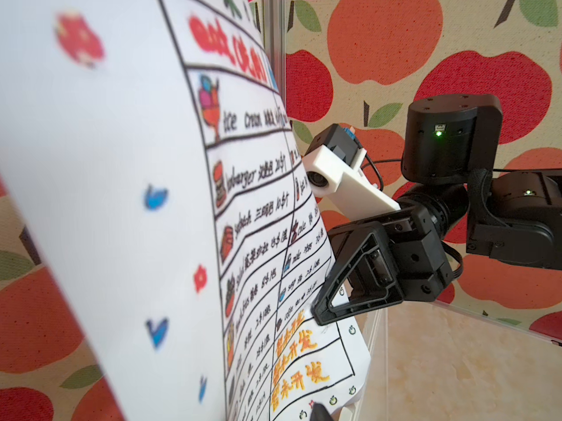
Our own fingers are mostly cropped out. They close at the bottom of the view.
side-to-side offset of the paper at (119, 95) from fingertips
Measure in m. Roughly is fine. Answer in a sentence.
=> The lateral shift required before the jaws line up with the paper at (119, 95) is 0.02 m left.
